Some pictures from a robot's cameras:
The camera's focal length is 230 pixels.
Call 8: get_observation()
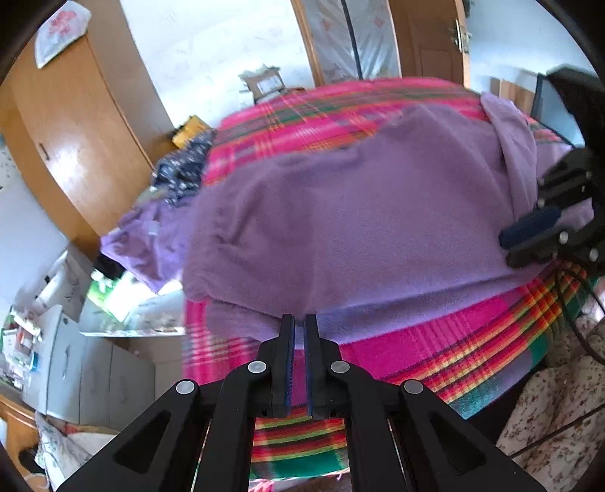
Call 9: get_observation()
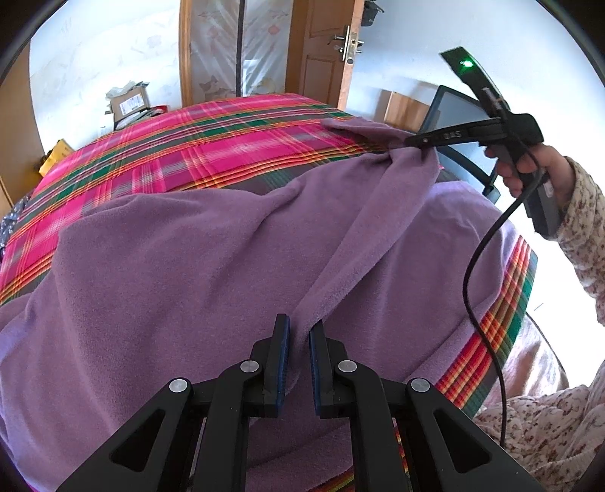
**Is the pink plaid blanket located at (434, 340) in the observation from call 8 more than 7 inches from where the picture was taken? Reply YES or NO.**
NO

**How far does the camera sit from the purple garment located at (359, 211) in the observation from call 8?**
6 inches

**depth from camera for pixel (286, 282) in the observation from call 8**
5 inches

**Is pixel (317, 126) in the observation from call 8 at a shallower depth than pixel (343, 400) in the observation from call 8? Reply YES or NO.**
NO

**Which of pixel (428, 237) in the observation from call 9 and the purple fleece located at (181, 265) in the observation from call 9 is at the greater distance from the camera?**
Pixel (428, 237) in the observation from call 9

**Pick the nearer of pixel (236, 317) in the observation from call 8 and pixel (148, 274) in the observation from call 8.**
Pixel (236, 317) in the observation from call 8

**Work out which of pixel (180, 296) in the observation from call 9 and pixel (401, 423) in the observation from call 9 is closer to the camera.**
Pixel (401, 423) in the observation from call 9

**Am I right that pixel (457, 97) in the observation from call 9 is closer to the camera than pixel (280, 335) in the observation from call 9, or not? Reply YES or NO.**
NO

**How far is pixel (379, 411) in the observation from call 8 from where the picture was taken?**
2 inches

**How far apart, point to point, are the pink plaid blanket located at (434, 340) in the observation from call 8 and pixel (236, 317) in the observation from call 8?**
5 inches

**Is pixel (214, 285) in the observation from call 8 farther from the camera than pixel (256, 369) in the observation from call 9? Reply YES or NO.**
YES

